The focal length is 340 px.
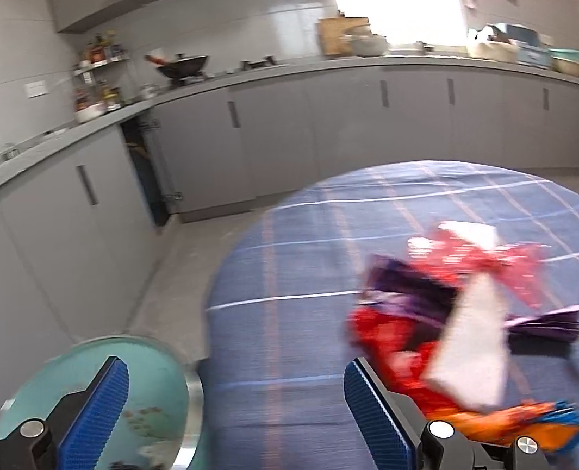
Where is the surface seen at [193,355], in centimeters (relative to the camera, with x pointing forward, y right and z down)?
(104.1, -31.7, 40.3)

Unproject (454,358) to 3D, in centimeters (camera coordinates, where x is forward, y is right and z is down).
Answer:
(17.6, 10.3, 7.0)

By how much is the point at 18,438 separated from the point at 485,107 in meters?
2.27

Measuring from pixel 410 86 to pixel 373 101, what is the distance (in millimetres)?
244

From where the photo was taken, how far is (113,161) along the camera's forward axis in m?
1.18

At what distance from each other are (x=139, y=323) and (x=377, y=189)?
1.09 metres

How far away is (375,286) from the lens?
23.9 cm

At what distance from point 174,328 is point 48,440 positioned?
3.974ft

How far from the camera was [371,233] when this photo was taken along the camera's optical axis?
1.251 feet

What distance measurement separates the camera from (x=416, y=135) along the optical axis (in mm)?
1793

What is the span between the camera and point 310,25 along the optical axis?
1.96 meters

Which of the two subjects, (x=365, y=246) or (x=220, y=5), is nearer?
(x=365, y=246)

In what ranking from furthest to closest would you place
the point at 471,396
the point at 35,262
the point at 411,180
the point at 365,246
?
1. the point at 35,262
2. the point at 411,180
3. the point at 365,246
4. the point at 471,396

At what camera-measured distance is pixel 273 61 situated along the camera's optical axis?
1.79 meters

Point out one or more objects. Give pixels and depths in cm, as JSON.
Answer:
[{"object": "mint-green bowl", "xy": [175, 467], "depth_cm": 16.8}, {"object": "blue checked tablecloth", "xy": [289, 331], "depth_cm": 25.4}]

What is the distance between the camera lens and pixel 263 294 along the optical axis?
0.30 meters

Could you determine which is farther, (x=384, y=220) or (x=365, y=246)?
(x=384, y=220)

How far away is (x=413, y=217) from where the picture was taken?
409 millimetres
